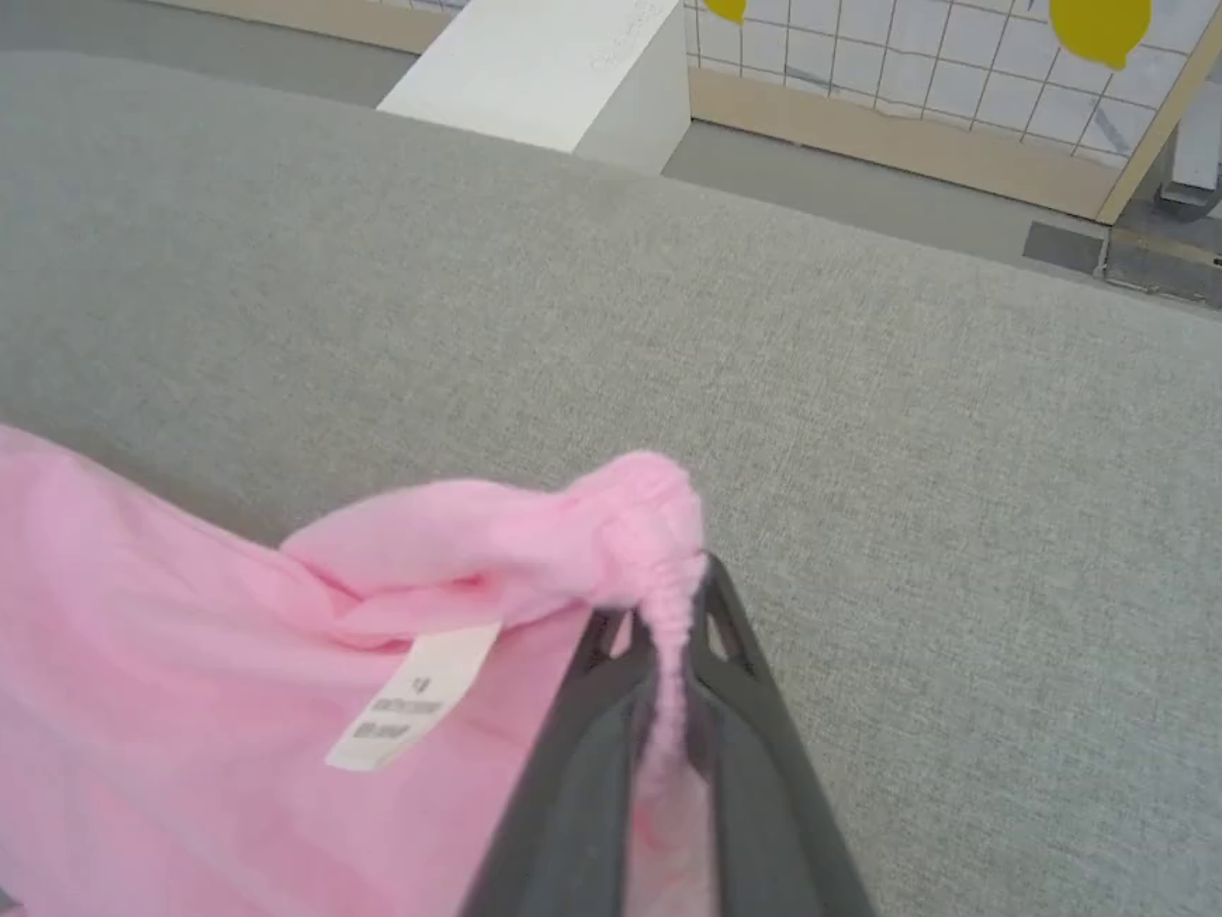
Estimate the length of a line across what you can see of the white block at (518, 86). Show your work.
Actual size: about 30.2 cm
Edges: (395, 86), (686, 86)
Size in the image = 686 - 395 = 291 px
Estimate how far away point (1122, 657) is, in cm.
19.4
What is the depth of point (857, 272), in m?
0.267
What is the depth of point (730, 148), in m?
0.792
